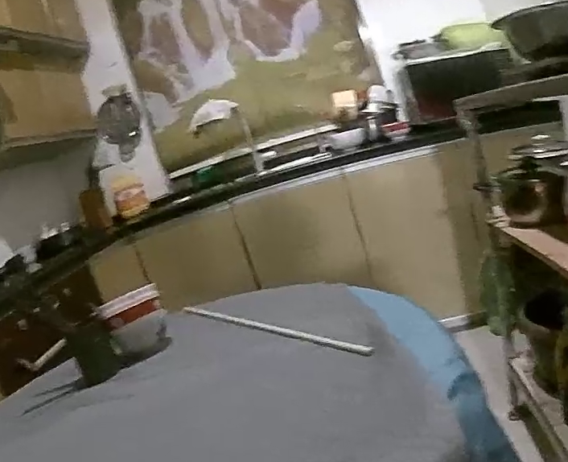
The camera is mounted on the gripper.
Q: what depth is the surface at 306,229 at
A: 181.9 cm
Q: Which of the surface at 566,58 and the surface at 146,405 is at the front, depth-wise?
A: the surface at 146,405
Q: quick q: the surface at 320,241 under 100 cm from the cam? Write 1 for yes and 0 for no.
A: 0
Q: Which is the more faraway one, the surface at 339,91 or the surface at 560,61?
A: the surface at 339,91
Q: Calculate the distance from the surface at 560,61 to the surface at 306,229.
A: 114.7 cm
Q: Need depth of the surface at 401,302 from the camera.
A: 72.5 cm
